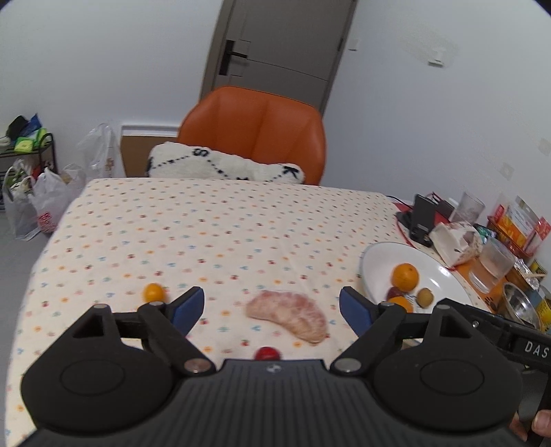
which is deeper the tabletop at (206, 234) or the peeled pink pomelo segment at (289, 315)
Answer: The tabletop
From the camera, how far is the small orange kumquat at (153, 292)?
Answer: 226 mm
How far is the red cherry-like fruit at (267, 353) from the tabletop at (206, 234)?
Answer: 199 mm
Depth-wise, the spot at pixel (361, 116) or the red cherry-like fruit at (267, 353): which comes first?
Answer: The red cherry-like fruit at (267, 353)
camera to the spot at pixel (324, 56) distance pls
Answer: 1477 mm
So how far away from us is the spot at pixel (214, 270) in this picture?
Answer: 301 mm
